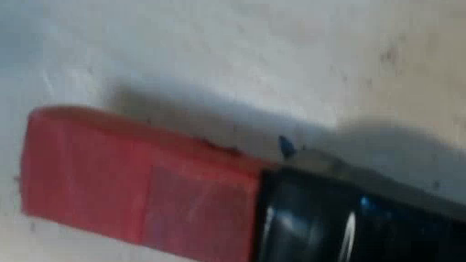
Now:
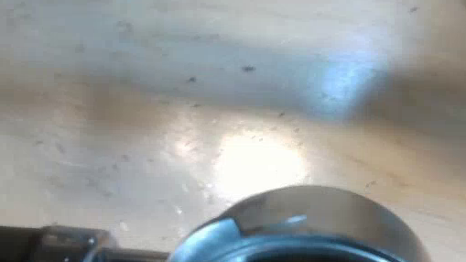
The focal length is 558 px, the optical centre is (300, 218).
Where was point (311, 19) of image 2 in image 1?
out of view
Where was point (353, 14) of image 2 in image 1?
out of view
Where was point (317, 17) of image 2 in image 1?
out of view
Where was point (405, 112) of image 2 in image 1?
out of view
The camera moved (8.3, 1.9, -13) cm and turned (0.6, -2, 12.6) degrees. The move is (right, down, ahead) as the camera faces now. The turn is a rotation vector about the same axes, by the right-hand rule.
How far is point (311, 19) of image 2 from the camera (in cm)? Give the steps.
Match in image 1: out of view, so can't triangulate
Estimated depth ≈ 20.8 cm
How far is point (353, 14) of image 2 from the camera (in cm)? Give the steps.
Match in image 1: out of view, so can't triangulate
Estimated depth ≈ 20.4 cm
